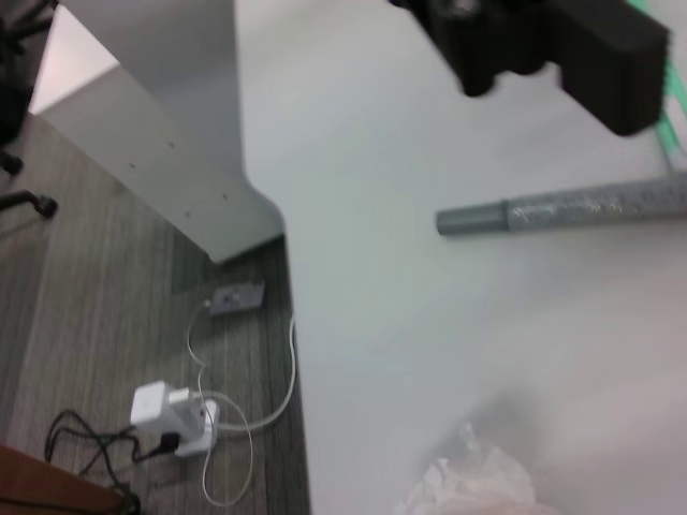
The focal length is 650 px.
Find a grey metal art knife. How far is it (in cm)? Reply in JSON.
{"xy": [569, 207], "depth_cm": 26.5}
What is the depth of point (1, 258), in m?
2.22
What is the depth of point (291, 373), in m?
1.38
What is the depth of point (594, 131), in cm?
29.3
